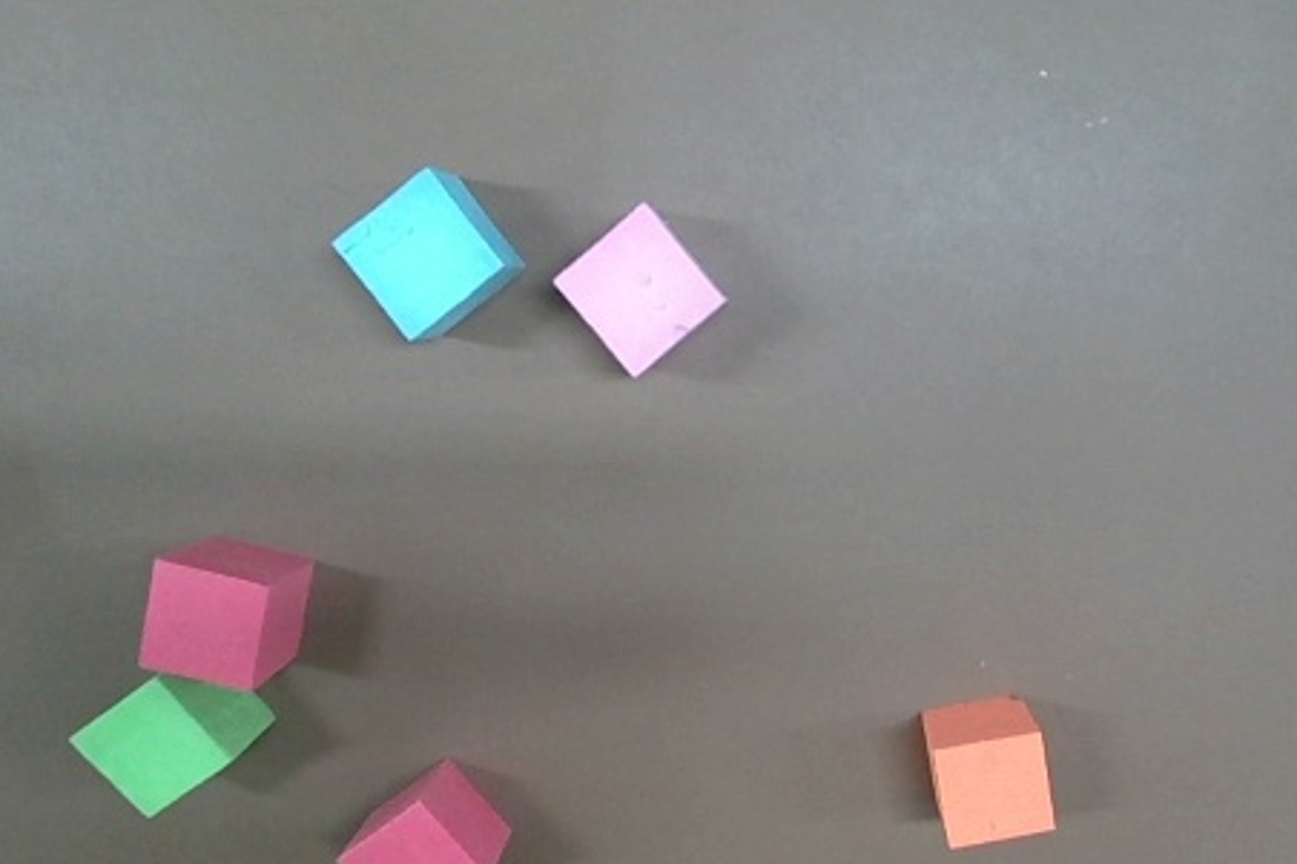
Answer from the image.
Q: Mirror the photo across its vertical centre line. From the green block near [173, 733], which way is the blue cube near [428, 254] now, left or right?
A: left
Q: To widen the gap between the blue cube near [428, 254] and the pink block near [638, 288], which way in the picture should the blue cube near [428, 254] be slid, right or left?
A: left
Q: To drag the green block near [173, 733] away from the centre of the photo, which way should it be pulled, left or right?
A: left
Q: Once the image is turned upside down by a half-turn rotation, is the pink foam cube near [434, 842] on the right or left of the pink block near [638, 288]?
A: right
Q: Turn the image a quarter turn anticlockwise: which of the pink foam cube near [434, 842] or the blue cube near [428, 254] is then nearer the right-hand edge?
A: the pink foam cube
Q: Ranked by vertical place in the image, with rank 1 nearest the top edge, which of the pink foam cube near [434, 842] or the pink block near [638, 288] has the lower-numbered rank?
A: the pink block
